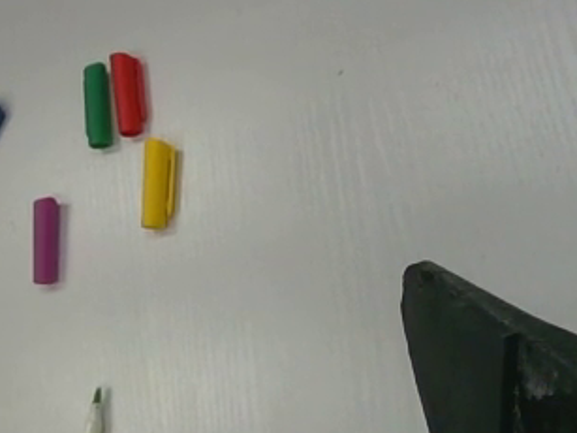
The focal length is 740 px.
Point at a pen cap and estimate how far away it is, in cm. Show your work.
Location: (98, 104)
Edges: (96, 62), (100, 147)
Apparent size = sqrt((100 - 96)^2 + (147 - 62)^2) = 85 px
Real size: about 4.4 cm
Distance = focal length * real size / apparent size = 740 * 4.4 / 85 = 38.3 cm
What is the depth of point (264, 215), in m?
0.32
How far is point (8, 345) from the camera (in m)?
0.37
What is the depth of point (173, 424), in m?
0.32
